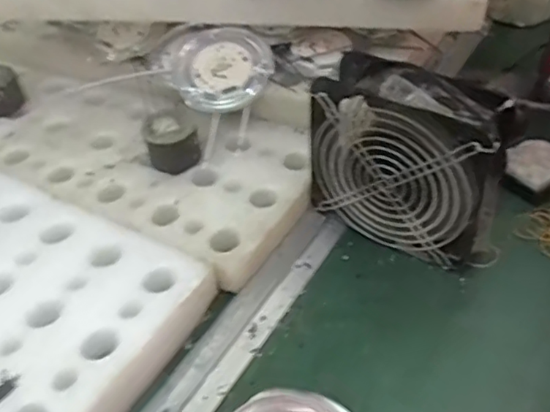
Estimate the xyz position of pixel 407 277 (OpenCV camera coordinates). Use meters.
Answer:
(0.114, 0.062, 0.493)

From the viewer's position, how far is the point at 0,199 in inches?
22.38

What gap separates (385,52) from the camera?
0.648m

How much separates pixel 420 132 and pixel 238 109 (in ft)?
0.787

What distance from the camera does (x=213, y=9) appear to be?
583 mm

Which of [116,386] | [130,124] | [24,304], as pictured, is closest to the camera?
[116,386]

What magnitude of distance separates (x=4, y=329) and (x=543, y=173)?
0.491 m

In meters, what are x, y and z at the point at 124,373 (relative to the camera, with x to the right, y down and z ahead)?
(-0.109, 0.122, 0.415)

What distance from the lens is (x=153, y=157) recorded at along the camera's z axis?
59.8 centimetres

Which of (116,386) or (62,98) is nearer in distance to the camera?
(116,386)

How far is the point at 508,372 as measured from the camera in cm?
42.3

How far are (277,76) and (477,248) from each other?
280 millimetres

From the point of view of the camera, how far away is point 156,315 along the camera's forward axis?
0.444m

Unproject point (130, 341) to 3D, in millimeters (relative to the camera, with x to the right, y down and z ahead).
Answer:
(-108, 101, 428)

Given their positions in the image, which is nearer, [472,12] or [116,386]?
[116,386]

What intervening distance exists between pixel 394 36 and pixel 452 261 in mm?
278

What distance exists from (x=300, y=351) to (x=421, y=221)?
0.471 feet

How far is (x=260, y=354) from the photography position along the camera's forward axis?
0.446 meters

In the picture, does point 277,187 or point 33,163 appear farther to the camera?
point 33,163

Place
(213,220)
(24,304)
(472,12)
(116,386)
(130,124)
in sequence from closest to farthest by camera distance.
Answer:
(116,386) → (24,304) → (213,220) → (472,12) → (130,124)

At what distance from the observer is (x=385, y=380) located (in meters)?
0.434

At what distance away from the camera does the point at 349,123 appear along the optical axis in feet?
1.477

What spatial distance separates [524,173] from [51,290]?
438mm
